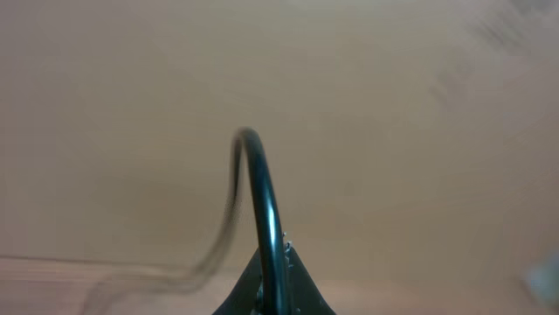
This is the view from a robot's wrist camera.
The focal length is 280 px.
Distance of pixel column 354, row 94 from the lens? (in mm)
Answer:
Approximately 456 mm.
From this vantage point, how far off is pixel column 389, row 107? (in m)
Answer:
Approximately 0.475 m.
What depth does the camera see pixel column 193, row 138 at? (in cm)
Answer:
Approximately 48.0 cm.
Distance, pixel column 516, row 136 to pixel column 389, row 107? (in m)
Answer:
Approximately 0.273 m.
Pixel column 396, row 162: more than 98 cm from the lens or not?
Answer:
No.
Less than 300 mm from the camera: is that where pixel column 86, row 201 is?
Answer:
No.
